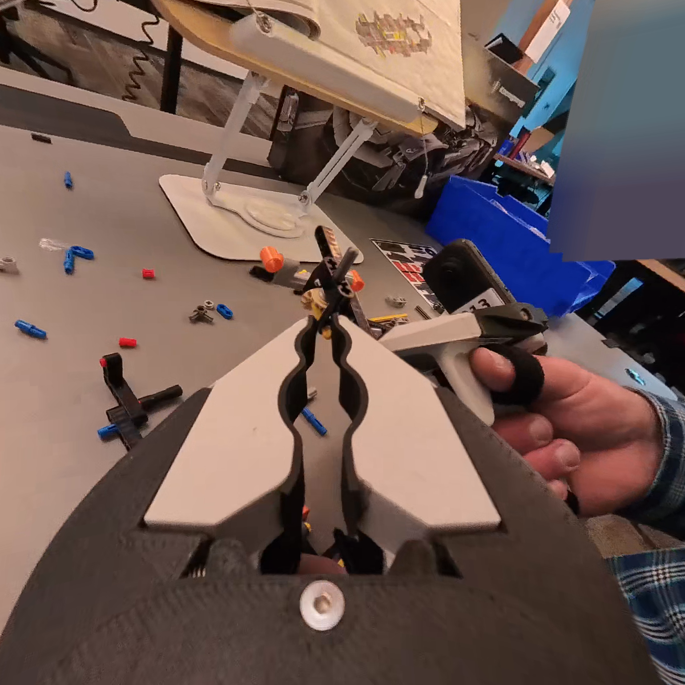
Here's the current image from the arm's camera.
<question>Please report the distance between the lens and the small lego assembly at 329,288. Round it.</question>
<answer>Close to 6 in.</answer>
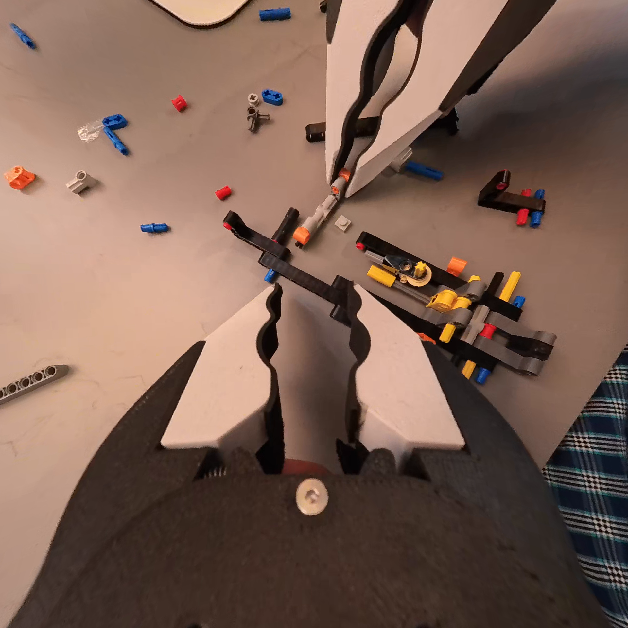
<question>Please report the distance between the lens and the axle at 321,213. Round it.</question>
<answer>Close to 7 in.</answer>
